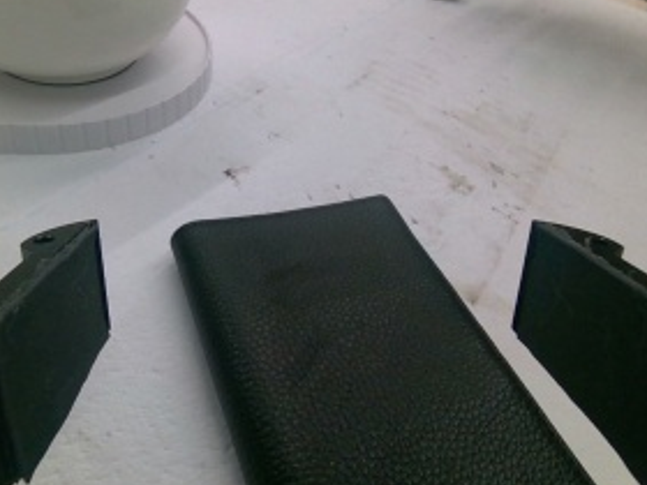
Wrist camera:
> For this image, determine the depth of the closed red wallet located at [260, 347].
Closed red wallet not found
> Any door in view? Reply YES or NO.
NO
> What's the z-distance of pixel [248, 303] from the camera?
165mm
